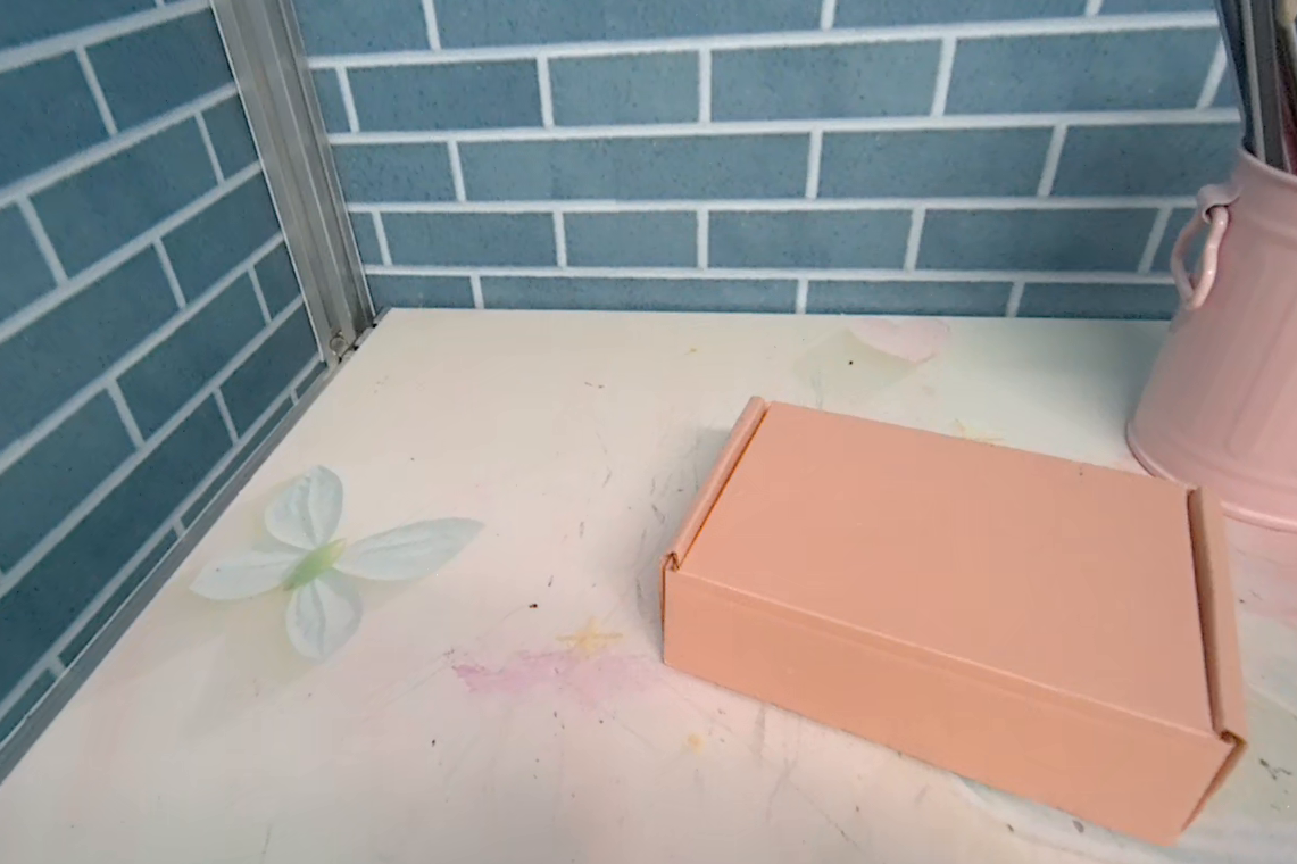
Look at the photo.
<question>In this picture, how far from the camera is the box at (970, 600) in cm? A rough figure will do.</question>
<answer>Approximately 22 cm.</answer>
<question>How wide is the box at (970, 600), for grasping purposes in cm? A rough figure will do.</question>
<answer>Approximately 11 cm.</answer>
